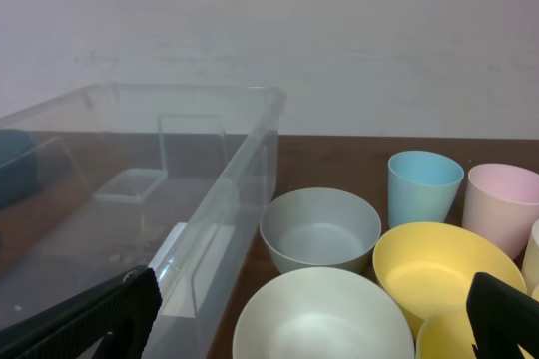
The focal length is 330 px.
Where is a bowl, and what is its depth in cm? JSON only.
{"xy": [321, 314], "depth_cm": 27.0}
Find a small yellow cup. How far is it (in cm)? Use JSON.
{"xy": [429, 254], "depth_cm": 33.1}
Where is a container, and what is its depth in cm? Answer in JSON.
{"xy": [155, 154], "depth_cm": 47.2}
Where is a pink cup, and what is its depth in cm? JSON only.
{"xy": [505, 219], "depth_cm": 29.9}
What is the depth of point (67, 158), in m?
0.385
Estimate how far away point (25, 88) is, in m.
0.600
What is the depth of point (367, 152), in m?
0.556
